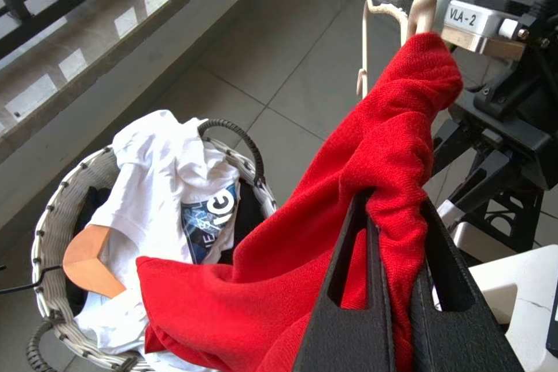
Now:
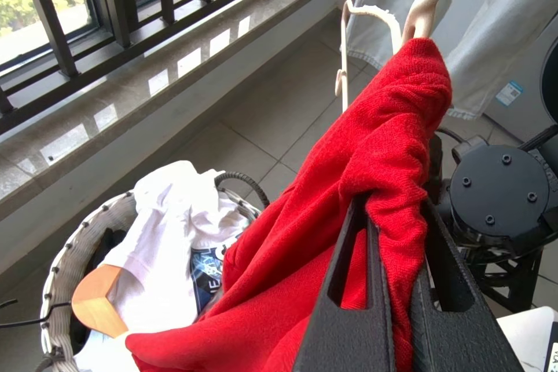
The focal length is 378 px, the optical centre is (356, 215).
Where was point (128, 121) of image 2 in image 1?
[97, 69]
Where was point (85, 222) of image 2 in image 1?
[65, 182]
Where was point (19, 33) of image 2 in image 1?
out of view
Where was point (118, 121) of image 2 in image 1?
[86, 70]
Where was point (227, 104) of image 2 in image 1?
[205, 45]
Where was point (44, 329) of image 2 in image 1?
[38, 293]
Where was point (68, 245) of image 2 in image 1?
[50, 208]
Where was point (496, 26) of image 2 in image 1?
out of view
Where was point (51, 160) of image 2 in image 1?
[18, 116]
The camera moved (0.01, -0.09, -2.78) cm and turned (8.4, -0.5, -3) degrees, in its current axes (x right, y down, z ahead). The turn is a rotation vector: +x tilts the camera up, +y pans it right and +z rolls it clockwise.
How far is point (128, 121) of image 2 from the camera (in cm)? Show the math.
Match in image 1: (97, 69)
Lens distortion: small
Without the rotation = (97, 69) rotated by (-8.4, 0.5, 3) degrees = (120, 118)
Parallax in x = 120 - 128 = -8 px, too small to triangulate
Depth by eye ≈ 79.7 cm
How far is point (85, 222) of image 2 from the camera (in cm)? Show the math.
Match in image 1: (65, 182)
Lens distortion: small
Without the rotation = (65, 182) rotated by (-8.4, 0.5, 3) degrees = (72, 223)
Parallax in x = 72 - 85 = -13 px
Pixels from centre = 72 - 356 = -284 px
Depth = (focal length * move right - pixels from centre * move ahead) / parallax = (378 * 0.01 - (-284) * (-2.78)) / (-13) = (3.78 - 789.52) / (-13) = -785.74 / (-13) = 60.4 cm
